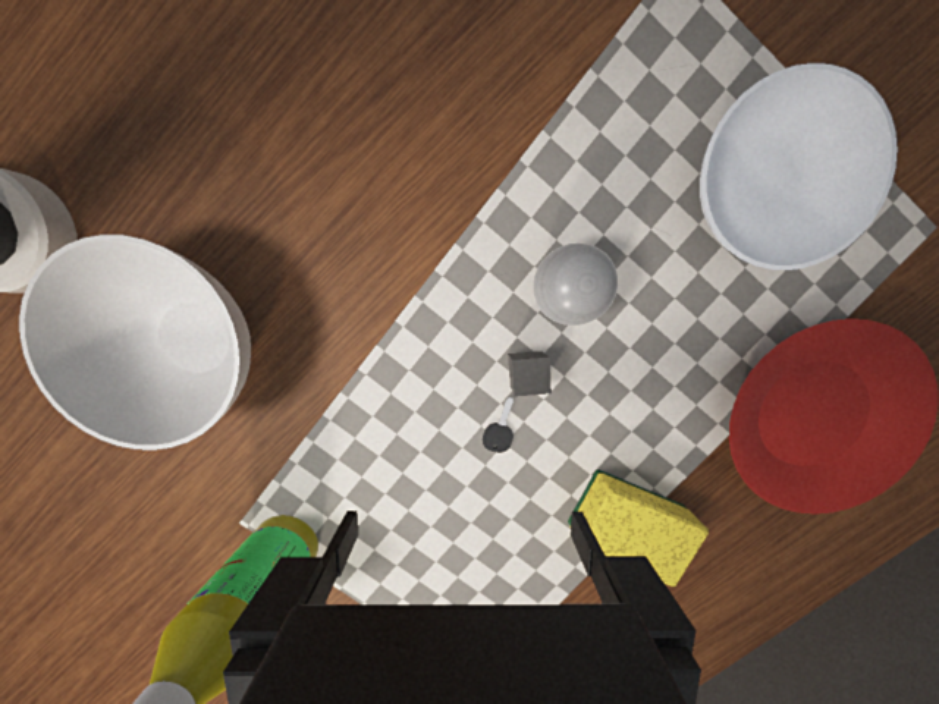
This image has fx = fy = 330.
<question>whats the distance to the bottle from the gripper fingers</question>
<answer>Straight-line range from the fingertips to the bottle: 19.6 centimetres.</answer>
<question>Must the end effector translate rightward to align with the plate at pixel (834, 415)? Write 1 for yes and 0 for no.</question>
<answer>1</answer>
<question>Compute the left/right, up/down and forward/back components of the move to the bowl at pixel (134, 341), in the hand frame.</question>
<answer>The hand-frame displacement from the fingertips to the bowl at pixel (134, 341) is 26.2 centimetres to the left, 5.3 centimetres up and 14.2 centimetres forward.</answer>
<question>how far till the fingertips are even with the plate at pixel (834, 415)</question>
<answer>The fingertips would come level with the plate at pixel (834, 415) after a forward move of 13.7 centimetres.</answer>
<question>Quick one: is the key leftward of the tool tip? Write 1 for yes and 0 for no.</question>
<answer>0</answer>
